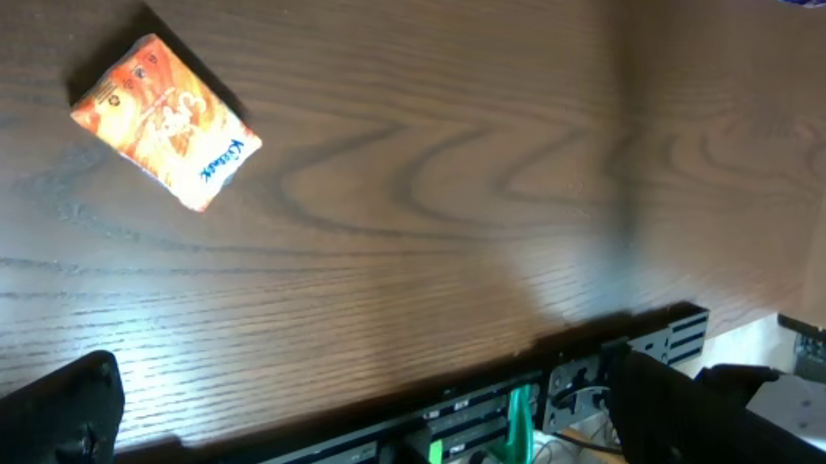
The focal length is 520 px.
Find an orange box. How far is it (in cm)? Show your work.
Position in the image: (151, 110)
Edge pixels: (109, 71), (222, 184)
Apparent size = √((222 - 109)² + (184 - 71)²) = 160 px
Actual size ≈ 7.2 cm
Distance = focal length · actual size / apparent size = 520 · 7.2 / 160 = 23.4 cm
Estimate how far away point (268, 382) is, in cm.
32.9
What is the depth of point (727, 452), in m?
0.06
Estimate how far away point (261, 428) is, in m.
0.33
